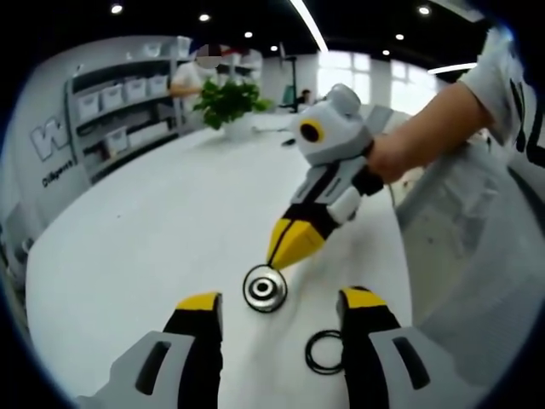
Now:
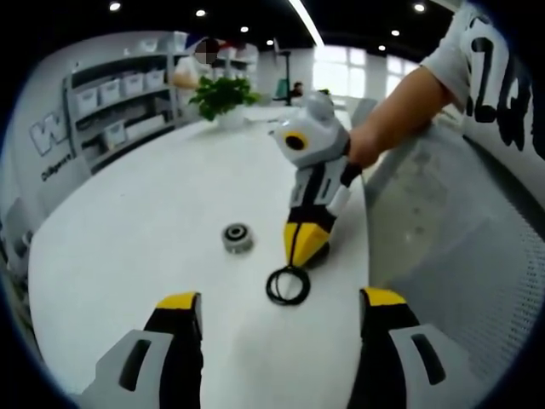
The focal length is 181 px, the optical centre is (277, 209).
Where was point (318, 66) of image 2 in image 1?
[323, 71]
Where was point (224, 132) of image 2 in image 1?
[230, 142]
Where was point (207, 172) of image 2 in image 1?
[215, 192]
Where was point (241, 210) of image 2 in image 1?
[262, 247]
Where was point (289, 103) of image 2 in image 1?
[295, 110]
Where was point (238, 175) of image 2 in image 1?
[252, 198]
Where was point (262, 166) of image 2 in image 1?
[280, 186]
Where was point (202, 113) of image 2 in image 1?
[207, 121]
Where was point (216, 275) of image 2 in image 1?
[240, 340]
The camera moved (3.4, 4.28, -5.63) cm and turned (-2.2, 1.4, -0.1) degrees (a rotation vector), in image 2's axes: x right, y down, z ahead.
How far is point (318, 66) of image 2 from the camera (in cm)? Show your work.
Same point in image 1: (323, 71)
Lens distortion: too large to triangulate
Estimated depth ≈ 333.9 cm
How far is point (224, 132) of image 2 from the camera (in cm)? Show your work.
Same point in image 1: (230, 142)
Lens distortion: too large to triangulate
Estimated depth ≈ 80.5 cm
